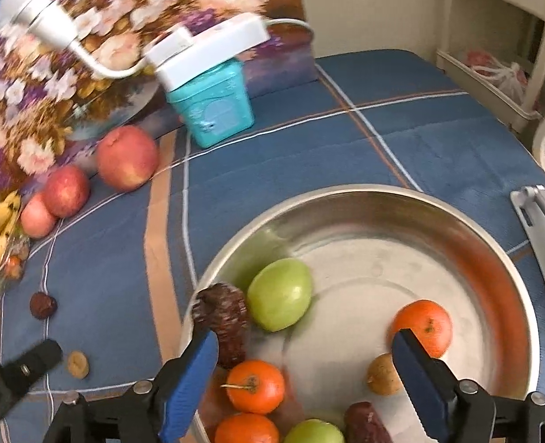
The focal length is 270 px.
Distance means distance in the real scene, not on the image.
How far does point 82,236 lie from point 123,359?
0.567 ft

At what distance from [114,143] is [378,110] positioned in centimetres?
29.4

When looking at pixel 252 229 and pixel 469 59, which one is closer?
pixel 252 229

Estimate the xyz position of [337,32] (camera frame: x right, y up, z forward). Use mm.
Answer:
(91, 309, 349)

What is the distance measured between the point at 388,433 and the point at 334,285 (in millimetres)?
106

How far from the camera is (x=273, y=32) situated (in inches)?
10.99

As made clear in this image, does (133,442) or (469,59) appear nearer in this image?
(133,442)

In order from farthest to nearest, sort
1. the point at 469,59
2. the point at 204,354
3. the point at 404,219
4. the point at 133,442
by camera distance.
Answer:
the point at 469,59 → the point at 404,219 → the point at 204,354 → the point at 133,442

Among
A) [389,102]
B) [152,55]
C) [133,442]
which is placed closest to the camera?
[133,442]

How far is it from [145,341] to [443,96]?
42.6 centimetres

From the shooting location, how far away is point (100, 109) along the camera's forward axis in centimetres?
29.3

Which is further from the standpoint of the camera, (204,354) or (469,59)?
(469,59)

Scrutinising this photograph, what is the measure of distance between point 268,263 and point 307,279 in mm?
36

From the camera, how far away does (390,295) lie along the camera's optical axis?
16.7 cm

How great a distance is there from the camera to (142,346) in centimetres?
18.7

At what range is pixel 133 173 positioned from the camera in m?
0.269

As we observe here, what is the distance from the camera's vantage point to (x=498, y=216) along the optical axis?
0.175 metres

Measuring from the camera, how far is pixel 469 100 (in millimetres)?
266

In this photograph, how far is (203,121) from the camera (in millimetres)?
270

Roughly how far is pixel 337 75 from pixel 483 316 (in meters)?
0.342

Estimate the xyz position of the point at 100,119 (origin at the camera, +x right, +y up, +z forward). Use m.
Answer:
(-0.239, 0.148, 0.303)

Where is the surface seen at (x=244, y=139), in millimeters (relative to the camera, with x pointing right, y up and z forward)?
(-31, 90, 288)

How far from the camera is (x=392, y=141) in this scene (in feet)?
0.794
